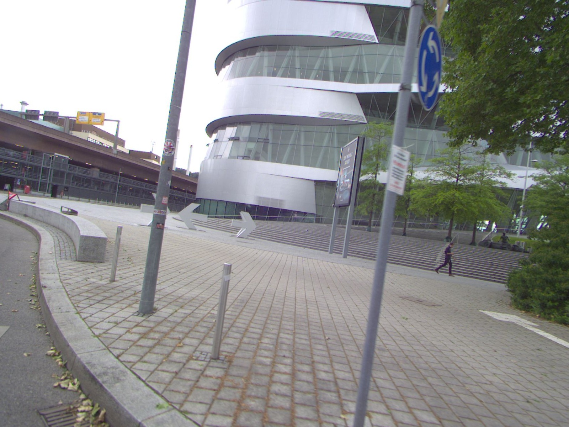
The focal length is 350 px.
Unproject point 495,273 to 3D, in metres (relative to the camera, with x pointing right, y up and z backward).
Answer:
(12.99, -3.58, -21.88)

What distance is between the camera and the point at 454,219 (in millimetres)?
35977

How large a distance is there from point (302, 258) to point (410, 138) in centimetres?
1199

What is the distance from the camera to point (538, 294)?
884 centimetres

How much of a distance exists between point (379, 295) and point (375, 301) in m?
0.82

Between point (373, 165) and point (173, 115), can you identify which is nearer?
point (173, 115)

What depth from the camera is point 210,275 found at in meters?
7.81

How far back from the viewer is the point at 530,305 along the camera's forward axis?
30.8 ft

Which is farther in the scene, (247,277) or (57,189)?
(57,189)

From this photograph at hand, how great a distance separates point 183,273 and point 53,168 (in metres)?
68.4

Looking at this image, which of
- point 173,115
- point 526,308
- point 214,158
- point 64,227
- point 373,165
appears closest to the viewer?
point 173,115

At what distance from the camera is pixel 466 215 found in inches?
1357

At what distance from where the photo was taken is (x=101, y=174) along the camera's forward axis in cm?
7342

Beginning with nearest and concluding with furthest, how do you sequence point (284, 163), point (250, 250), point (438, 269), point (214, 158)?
point (250, 250) → point (438, 269) → point (284, 163) → point (214, 158)

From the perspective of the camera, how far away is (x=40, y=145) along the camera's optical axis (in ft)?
214

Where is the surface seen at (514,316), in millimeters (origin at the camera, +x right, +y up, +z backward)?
(5475, -2362, -8465)

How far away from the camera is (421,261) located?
76.4 feet

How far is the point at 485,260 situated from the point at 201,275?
23.9 metres

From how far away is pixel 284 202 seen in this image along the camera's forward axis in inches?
2481

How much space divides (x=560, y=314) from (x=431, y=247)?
20.9 m

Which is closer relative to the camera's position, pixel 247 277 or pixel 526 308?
pixel 247 277

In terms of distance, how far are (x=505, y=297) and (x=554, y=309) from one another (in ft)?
10.5

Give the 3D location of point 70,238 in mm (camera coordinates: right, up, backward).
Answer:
(-6023, -682, -9703)
